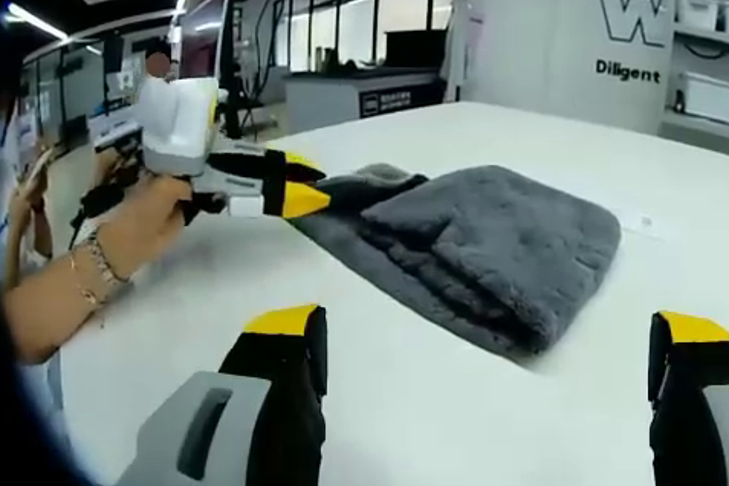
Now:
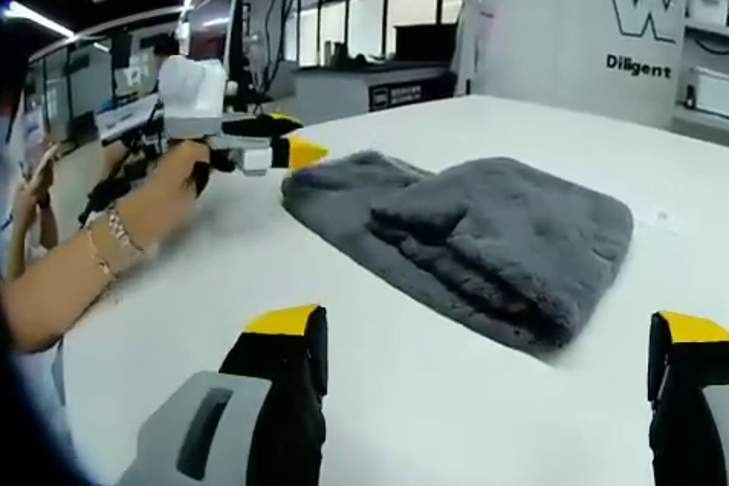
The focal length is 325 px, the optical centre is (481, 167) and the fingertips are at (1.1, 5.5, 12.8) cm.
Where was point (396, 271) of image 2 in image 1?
[383, 274]
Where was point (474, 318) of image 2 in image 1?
[456, 323]
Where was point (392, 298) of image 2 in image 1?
[382, 302]
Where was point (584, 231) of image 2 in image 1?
[568, 240]
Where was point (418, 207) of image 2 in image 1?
[407, 216]
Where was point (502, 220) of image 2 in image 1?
[487, 229]
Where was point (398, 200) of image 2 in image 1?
[388, 209]
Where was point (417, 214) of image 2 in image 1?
[406, 222]
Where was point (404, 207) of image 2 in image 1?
[393, 215]
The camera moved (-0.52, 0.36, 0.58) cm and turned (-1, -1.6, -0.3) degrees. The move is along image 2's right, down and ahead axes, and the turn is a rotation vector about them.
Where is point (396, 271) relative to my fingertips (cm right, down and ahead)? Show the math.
In image 1: (383, 274)
Lens distortion: small
Without the rotation = (383, 274) rotated by (1, 1.6, 0.3) degrees = (393, 266)
Disparity in y = 266 - 271 = -5 px, too small to triangulate
Depth ≈ 23.6 cm
Right of the camera ≈ -6.6 cm
Down from the camera ≈ 8.1 cm
From the fingertips = (right, down, depth) - fingertips = (-6.6, 8.1, 23.6) - (1.1, 5.5, 12.8) = (-7.7, 2.6, 10.8) cm
Between the fingers? no
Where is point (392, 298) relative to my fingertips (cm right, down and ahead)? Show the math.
In image 1: (382, 302)
Lens distortion: too large to triangulate
Depth ≈ 21.4 cm
Right of the camera ≈ -6.4 cm
Down from the camera ≈ 9.5 cm
From the fingertips = (right, down, depth) - fingertips = (-6.4, 9.5, 21.4) - (1.1, 5.5, 12.8) = (-7.5, 4.0, 8.6) cm
Between the fingers? no
